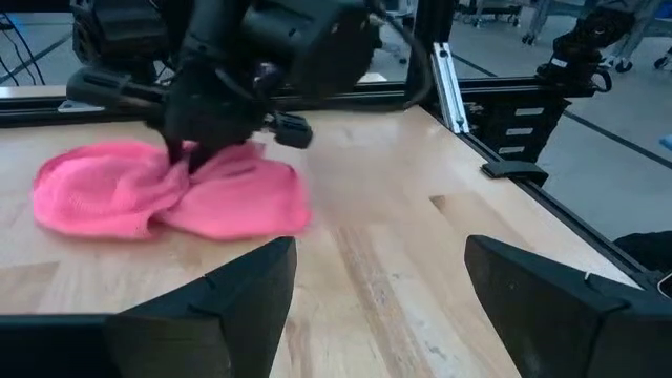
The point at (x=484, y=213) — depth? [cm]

29.7 centimetres

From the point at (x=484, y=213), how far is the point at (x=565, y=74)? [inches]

13.3 inches

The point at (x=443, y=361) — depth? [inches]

7.7 inches

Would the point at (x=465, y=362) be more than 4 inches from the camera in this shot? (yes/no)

yes

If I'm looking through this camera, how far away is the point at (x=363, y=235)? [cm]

27.5 centimetres

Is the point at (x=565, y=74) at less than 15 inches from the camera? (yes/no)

no

